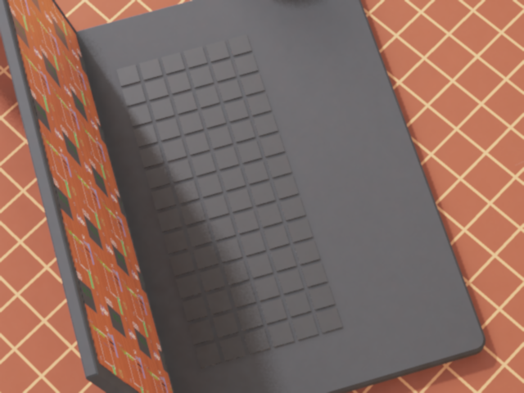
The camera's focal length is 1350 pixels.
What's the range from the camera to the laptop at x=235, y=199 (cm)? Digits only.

105.9

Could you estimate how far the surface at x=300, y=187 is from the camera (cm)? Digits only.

106.2

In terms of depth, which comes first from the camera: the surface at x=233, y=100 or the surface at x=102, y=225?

surface at x=102, y=225

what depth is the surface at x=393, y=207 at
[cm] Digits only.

105.3

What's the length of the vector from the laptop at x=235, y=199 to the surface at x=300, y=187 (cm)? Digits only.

5.2

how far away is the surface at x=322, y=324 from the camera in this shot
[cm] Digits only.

101.7

